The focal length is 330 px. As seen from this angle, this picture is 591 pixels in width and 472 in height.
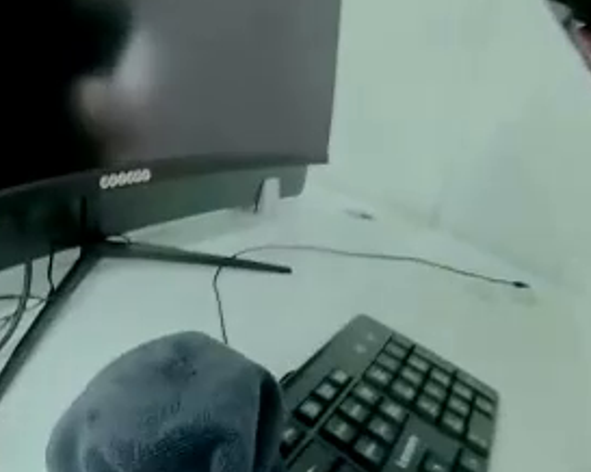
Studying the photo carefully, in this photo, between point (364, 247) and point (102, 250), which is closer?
point (102, 250)

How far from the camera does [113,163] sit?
228 mm

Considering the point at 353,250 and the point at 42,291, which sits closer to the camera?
the point at 42,291

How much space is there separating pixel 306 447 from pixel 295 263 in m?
0.276

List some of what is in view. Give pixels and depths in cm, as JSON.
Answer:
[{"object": "bunched cloth", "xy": [156, 438], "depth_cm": 7.8}]

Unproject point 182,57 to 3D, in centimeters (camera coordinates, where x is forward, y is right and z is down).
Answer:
(26.0, -8.2, -14.9)

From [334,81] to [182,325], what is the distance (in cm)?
37.8

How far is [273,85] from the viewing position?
1.184 ft

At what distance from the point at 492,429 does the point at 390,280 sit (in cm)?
24.0

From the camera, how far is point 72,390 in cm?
15.6

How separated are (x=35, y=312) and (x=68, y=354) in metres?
0.065

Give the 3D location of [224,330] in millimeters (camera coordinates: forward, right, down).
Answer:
(250, -56, 73)

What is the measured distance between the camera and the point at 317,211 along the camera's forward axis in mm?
667

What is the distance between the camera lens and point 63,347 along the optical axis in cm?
18.9

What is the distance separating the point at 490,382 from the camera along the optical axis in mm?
262

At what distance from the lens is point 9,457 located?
0.100 metres

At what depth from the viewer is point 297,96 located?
40.1cm

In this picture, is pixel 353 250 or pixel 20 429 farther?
pixel 353 250
